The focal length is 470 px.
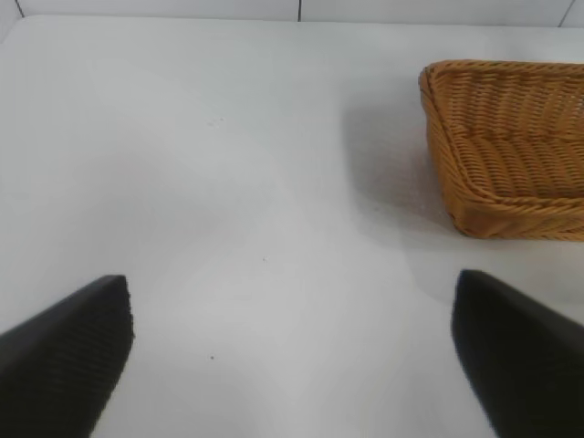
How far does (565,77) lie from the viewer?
0.494m

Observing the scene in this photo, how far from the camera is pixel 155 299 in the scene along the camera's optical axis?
0.396 metres

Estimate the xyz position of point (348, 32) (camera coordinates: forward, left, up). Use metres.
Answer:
(0.667, -0.071, 0.246)

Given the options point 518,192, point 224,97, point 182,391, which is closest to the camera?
point 182,391

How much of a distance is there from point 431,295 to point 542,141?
24.3 centimetres

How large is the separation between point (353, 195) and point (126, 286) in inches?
14.76

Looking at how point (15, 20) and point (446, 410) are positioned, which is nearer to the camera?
point (446, 410)

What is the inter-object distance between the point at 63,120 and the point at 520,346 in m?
0.538

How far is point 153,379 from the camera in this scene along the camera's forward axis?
0.355 meters

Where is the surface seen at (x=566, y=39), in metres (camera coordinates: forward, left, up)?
(0.689, -0.389, 0.242)

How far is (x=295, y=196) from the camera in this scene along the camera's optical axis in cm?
47.5

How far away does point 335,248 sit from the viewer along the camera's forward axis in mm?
438

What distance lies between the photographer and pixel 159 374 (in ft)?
1.174

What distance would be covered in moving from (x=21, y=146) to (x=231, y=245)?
0.836 ft

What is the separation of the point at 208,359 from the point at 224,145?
23.8 cm

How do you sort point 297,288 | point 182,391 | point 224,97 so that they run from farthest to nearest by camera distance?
point 224,97
point 297,288
point 182,391

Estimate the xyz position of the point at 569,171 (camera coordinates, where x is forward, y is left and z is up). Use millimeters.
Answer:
(497, -284, 37)

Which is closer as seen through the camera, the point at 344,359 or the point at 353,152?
the point at 344,359

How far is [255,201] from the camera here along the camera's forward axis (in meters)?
0.468

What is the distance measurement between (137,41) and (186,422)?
0.486 m

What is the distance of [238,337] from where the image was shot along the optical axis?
0.379 meters

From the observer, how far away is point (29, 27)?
24.62 inches

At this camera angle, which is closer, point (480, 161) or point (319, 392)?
point (319, 392)
